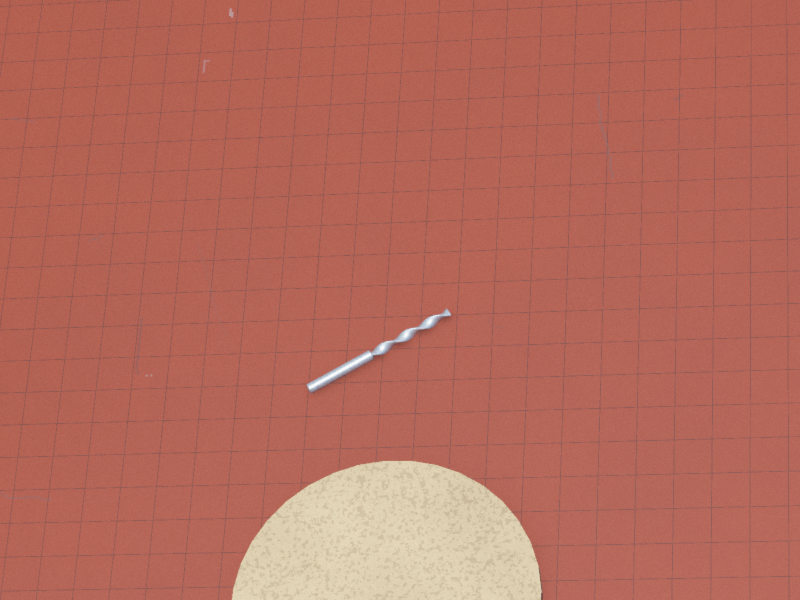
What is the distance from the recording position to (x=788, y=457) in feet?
3.295

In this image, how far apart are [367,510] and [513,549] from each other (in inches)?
1.94

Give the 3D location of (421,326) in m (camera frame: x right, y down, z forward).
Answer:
(0.007, 0.009, 1.046)

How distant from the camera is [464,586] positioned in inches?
39.26

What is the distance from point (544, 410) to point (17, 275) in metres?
0.190

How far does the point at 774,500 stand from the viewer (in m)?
0.998

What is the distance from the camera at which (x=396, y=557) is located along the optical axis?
3.300ft

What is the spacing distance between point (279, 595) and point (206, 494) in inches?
1.84

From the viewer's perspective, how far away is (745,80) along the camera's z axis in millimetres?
1074

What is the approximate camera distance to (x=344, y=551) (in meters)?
1.010

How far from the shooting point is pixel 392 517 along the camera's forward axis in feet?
3.323

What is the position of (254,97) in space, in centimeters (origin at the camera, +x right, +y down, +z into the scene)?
(-5.0, -6.9, 110.5)

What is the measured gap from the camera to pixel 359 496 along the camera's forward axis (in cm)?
101.9

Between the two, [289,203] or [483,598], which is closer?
[483,598]

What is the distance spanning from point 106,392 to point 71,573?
0.065 meters

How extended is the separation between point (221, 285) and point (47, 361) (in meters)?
0.063

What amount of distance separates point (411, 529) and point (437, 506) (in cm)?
1.1

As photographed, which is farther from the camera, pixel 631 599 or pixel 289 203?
pixel 289 203

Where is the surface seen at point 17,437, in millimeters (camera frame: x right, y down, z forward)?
(-125, 45, 1055)

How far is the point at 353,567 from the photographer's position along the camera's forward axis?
3.303 feet

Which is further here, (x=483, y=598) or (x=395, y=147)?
(x=395, y=147)
